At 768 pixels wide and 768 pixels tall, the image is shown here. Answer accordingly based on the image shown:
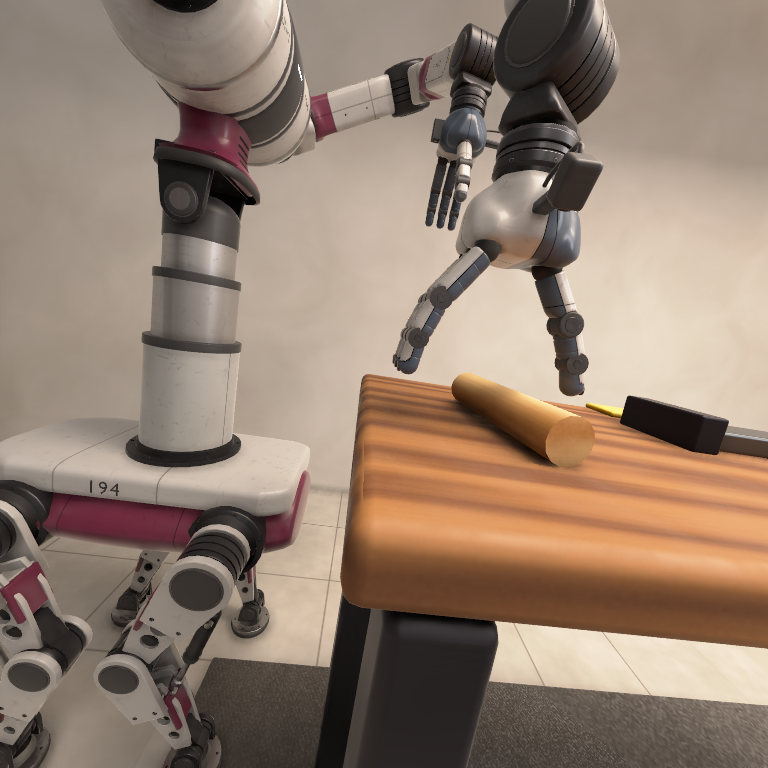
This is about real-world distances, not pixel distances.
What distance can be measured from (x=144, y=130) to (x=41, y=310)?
0.899m

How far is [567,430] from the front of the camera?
0.222m

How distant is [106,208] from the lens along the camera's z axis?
4.758 ft

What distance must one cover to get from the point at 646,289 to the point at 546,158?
1813mm

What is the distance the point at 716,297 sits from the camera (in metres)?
1.647

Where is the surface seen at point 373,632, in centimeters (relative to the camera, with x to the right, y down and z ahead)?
(-0.5, 11.6, 15.9)

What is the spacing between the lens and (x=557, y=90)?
23.9 cm

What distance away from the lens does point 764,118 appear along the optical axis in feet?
4.978

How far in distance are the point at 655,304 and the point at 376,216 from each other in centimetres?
139.3

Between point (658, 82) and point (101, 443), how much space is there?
2.370 meters

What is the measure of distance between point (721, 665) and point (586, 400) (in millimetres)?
1023

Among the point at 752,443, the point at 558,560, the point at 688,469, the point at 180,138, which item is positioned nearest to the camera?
the point at 558,560

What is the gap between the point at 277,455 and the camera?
27.70 inches

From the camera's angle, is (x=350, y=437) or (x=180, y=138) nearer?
(x=180, y=138)

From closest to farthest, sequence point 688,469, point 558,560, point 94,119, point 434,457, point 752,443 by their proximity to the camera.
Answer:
point 558,560
point 434,457
point 688,469
point 752,443
point 94,119

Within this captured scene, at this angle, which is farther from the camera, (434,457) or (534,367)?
(534,367)

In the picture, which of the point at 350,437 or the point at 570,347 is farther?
the point at 350,437

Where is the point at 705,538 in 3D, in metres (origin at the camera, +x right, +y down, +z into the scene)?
(0.150, 0.072, 0.159)

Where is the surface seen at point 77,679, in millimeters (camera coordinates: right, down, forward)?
(-665, 641, 739)

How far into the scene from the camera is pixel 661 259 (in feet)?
5.259

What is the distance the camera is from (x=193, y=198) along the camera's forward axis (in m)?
0.530

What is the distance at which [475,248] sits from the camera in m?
0.249

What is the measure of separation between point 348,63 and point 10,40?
131.6cm
